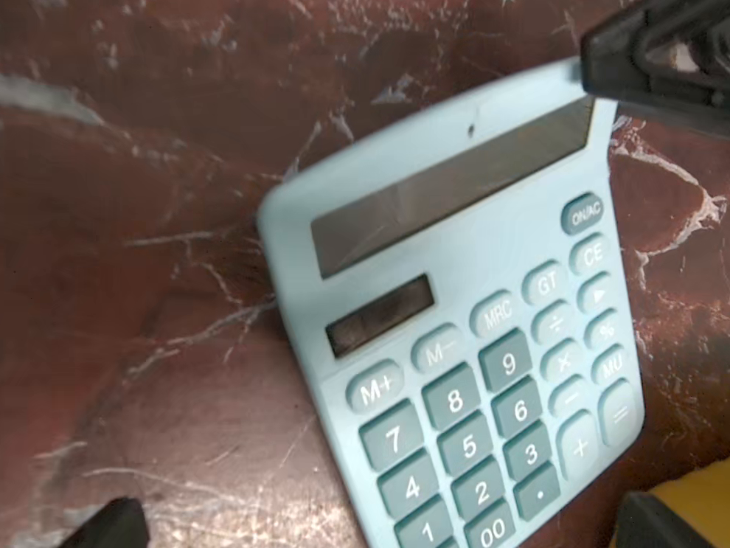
forward distance from the fingertips along the gripper's pointing direction to the calculator at (443, 258): 6.2 cm.
jaw alignment to the calculator at (443, 258): Right 1.8 cm and up 1.9 cm.
